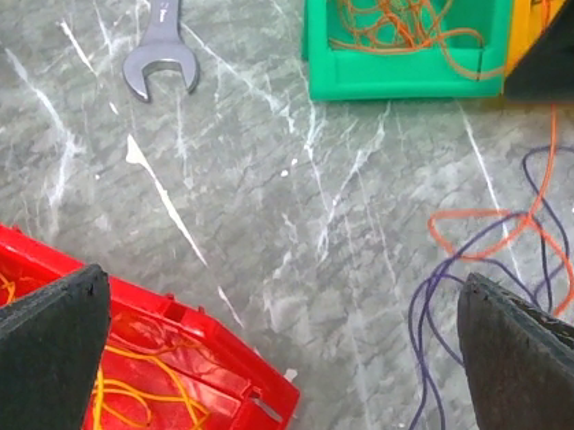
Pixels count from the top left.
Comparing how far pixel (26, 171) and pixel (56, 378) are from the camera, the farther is pixel (26, 171).
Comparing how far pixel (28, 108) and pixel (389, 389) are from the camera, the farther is pixel (28, 108).
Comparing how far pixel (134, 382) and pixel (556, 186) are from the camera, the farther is pixel (556, 186).
